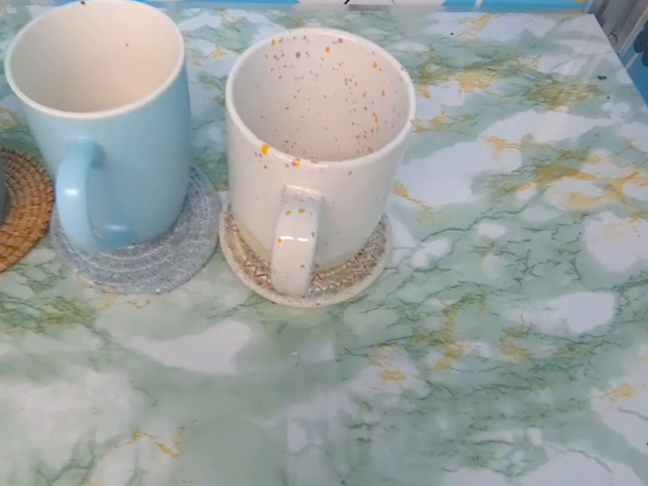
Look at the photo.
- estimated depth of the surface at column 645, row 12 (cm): 50.9
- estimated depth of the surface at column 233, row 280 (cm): 29.6
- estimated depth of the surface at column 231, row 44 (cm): 42.1
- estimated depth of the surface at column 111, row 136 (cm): 21.4
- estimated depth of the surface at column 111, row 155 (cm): 22.2
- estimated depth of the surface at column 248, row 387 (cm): 26.2
